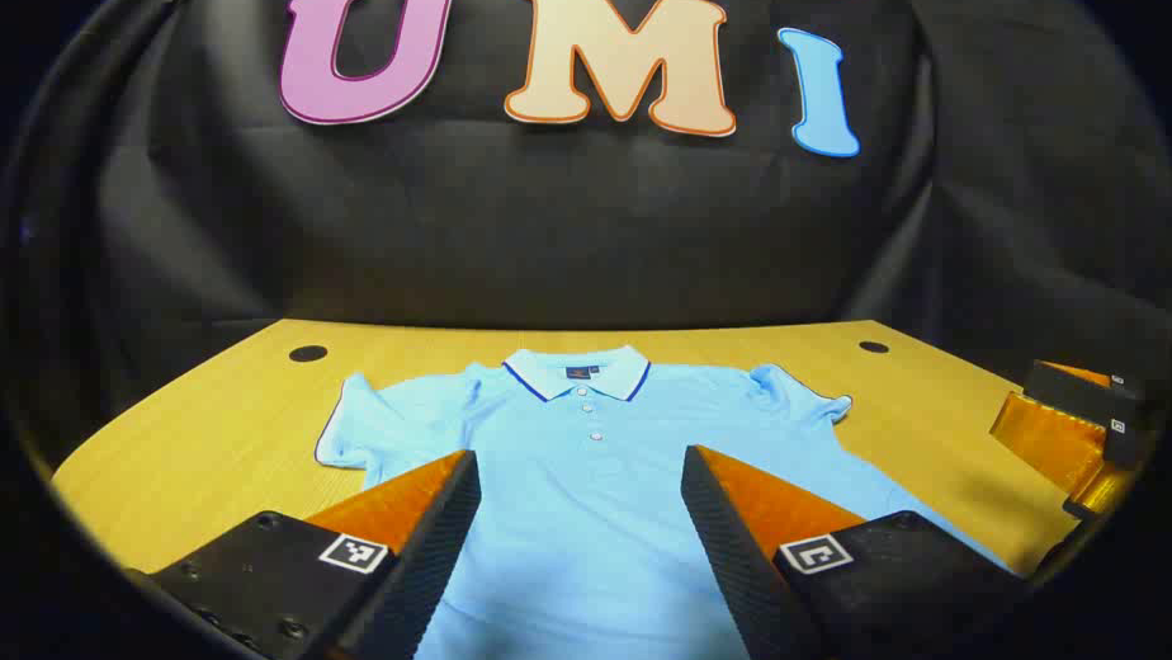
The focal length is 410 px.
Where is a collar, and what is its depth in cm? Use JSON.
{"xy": [623, 364], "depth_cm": 44.4}
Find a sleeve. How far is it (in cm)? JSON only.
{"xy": [392, 428], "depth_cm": 30.6}
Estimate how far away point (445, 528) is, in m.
0.093
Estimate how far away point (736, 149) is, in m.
0.551
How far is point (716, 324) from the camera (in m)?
0.634
